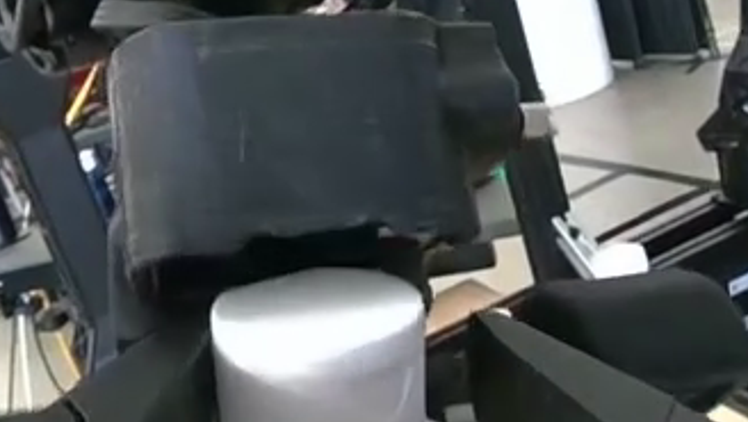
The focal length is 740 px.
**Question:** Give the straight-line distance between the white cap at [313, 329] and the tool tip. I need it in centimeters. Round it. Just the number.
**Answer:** 2

